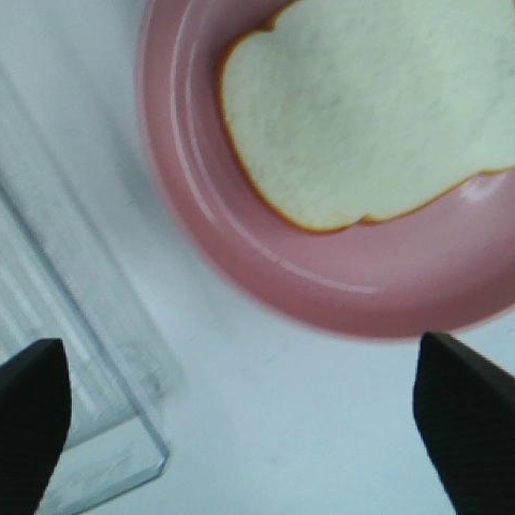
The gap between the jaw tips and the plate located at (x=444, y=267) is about 163 mm.
